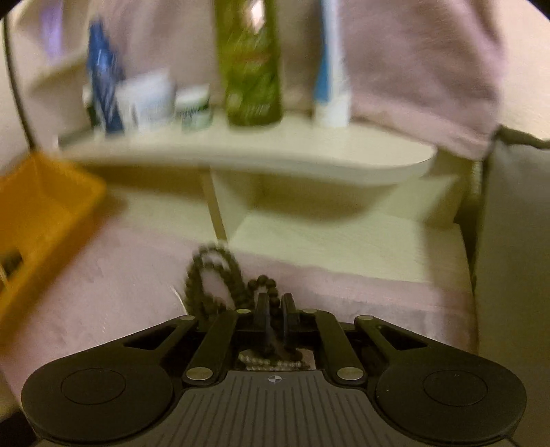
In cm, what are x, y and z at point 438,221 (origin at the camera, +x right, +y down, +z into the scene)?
(18.4, -1.8, 24.7)

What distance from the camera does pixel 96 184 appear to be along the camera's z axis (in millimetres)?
241

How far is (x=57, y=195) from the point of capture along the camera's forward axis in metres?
0.276

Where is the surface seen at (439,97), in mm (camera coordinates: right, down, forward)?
(136, -116, 157)

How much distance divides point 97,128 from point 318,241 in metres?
0.327

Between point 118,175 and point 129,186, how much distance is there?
0.042m

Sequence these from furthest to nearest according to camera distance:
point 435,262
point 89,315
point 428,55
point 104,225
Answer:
point 104,225 → point 435,262 → point 89,315 → point 428,55

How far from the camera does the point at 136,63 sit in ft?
0.702

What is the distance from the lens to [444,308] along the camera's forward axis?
0.167 m

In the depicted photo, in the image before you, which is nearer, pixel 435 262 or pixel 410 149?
pixel 410 149

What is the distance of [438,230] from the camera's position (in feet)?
0.788

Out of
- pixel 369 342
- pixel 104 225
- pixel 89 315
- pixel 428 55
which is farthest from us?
pixel 104 225

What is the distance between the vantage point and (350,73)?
174mm

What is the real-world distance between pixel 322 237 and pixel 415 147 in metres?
0.120

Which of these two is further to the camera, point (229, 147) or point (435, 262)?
point (435, 262)

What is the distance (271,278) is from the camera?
0.203 m

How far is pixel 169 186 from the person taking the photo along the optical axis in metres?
0.337

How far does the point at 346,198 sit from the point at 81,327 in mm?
295

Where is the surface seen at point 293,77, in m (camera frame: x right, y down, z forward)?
(0.017, -0.139, 0.192)

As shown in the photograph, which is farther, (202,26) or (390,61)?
(202,26)

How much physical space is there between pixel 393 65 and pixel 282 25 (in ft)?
0.321

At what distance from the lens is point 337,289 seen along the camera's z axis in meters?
0.192

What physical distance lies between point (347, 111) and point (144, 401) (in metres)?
0.210
